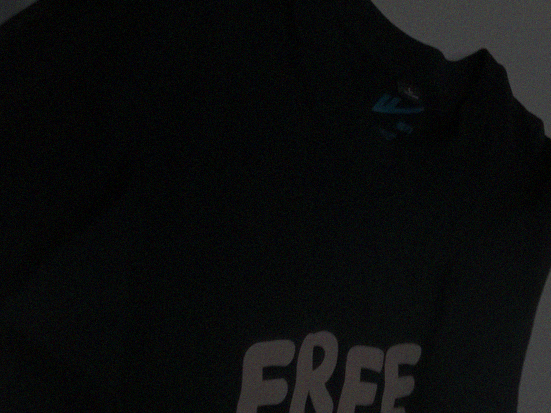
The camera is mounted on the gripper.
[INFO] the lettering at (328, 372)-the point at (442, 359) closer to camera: The lettering at (328, 372).
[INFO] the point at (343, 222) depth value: 296 millimeters.
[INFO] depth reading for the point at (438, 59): 330 millimeters.
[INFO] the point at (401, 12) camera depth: 315 millimeters.
